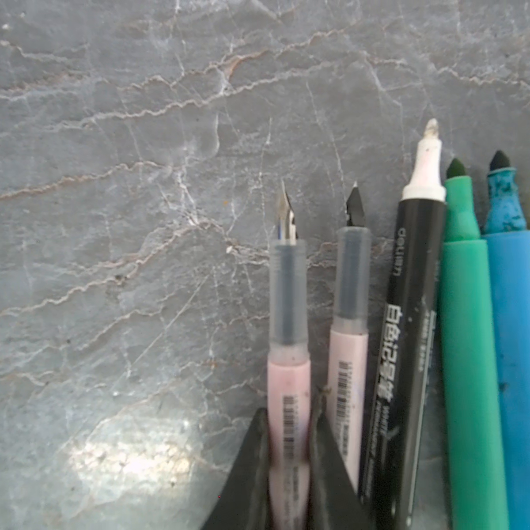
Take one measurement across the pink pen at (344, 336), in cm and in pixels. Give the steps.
Real size ≈ 1.1 cm
Endpoints: (330, 336), (368, 338)
Size in pixels = √((368 - 330)² + (338 - 336)²) = 38 px
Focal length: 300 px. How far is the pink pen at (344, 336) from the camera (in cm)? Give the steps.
Depth = focal length × real size / size in pixels = 300 × 1.1 / 38 = 8.7 cm
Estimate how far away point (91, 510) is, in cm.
9.6
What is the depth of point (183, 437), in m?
0.098
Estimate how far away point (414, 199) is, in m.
0.093
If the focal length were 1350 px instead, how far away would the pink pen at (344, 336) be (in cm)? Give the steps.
Depth = focal length × real size / size in pixels = 1350 × 1.1 / 38 = 39.1 cm
